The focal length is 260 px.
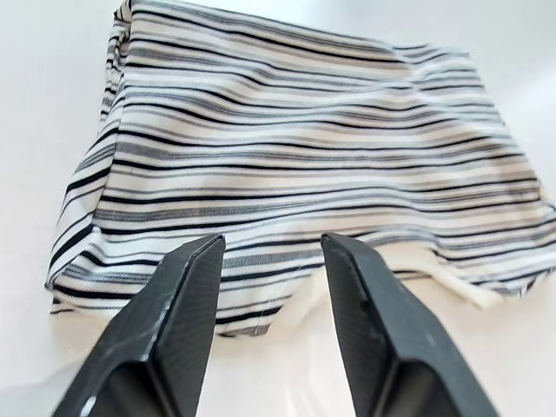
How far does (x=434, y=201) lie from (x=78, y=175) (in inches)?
9.74

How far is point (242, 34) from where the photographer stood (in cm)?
21.2

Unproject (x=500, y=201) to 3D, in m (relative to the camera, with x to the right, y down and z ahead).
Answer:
(0.192, -0.019, 0.226)

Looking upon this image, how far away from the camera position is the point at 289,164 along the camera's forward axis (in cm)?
18.8

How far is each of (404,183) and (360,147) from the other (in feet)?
0.15

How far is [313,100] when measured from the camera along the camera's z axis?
0.706 ft

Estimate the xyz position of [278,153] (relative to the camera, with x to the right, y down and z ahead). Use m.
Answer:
(0.001, -0.050, 0.187)

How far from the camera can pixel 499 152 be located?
0.24 metres

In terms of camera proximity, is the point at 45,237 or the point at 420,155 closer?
the point at 45,237

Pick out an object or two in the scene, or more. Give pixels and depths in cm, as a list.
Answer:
- white neckband (461, 292): 18.8 cm

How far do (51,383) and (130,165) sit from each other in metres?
0.12

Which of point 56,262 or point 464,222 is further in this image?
point 464,222

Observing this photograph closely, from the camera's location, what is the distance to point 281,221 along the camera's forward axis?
170mm

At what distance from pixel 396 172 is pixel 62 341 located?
0.785 ft

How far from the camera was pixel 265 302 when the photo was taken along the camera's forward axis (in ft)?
0.49

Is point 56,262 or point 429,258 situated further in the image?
point 429,258

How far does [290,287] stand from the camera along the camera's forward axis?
0.504ft

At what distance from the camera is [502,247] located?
211 millimetres
